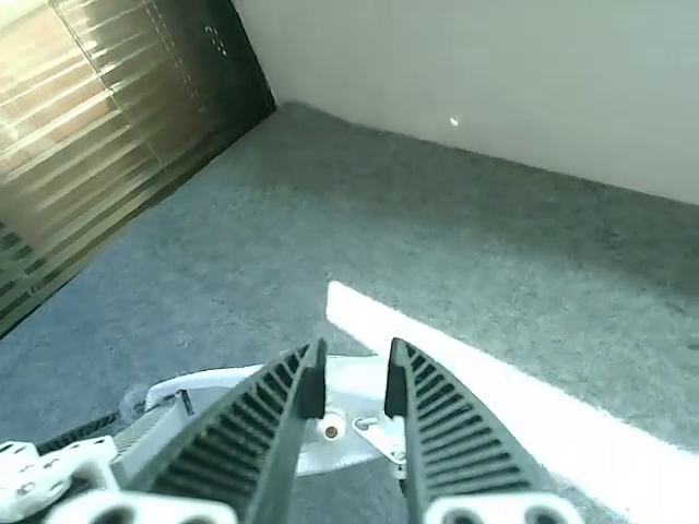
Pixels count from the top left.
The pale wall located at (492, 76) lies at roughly 18.5 in from the camera.
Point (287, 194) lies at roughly 23.2 in from the camera.
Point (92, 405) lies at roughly 18.0 in from the camera.
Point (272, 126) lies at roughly 27.6 in from the camera.
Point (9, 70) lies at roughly 20.4 in from the camera.
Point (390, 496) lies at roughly 13.4 in from the camera.
